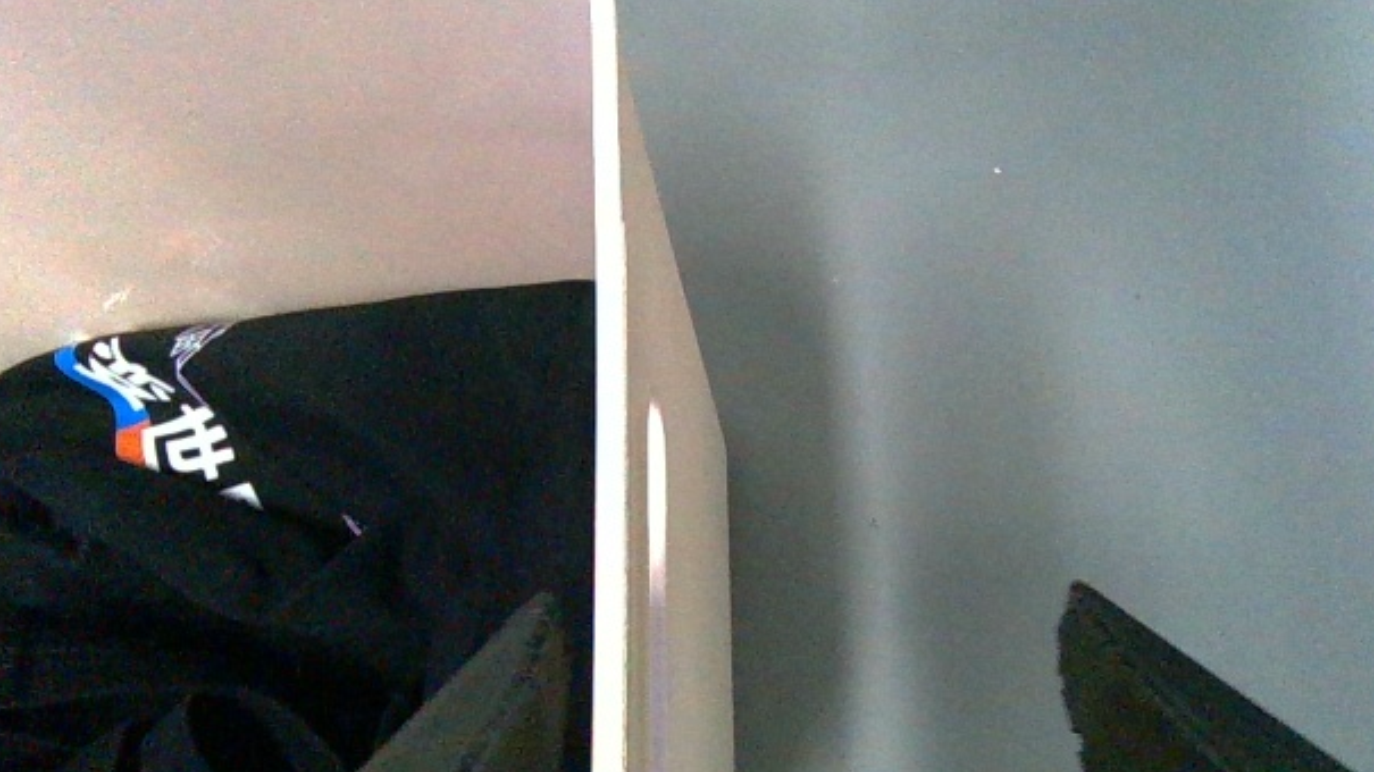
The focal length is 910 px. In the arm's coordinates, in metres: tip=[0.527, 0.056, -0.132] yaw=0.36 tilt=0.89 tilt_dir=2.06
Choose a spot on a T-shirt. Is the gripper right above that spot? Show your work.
T-shirt: at (266, 523)
Spot straight below the gripper: (833, 703)
Offset right in the picture ≈ -0.177 m
Offset up in the picture ≈ 0.049 m
Picture right, in the arm's axes = (cos(yaw), sin(yaw)) = (cos(0.36), sin(0.36)) = (0.936, 0.352)
Picture up, in the arm's axes = (-sin(yaw), cos(yaw)) = (-0.352, 0.936)
Move = offset right · picture right + offset up · picture up = -0.177 · (0.936, 0.352) + 0.049 · (-0.352, 0.936) = (-0.183, -0.016) m
Goal = tip + move = (0.527, 0.056) + (-0.183, -0.016) = (0.344, 0.040) m
Distance to move = √((-0.183)² + (-0.016)²) = 0.184 m
Lined up (within 0.02 m)? 0.184 ≥ 0.02, so no
